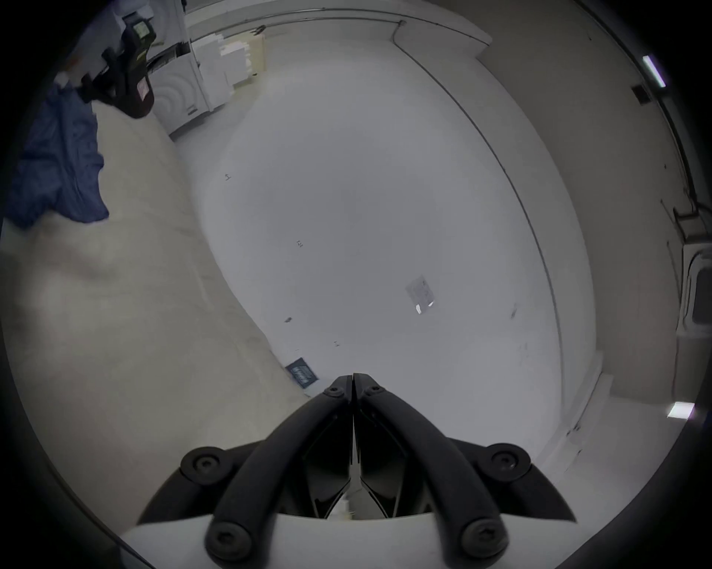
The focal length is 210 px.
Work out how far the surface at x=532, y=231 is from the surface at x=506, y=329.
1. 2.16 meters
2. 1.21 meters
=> 2.
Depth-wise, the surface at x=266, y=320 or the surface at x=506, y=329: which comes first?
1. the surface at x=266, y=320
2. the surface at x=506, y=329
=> 1.
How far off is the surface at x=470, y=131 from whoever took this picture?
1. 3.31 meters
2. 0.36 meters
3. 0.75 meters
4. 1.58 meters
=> 4.
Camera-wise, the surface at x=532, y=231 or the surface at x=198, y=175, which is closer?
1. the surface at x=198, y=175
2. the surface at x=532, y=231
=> 1.
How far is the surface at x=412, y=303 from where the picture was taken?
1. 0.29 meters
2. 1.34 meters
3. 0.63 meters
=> 2.
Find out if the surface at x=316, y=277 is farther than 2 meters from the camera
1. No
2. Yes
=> 1.
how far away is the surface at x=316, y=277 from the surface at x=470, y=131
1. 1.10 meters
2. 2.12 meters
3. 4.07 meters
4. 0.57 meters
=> 2.
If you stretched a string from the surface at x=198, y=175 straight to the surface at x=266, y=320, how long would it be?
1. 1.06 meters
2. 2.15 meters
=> 1.
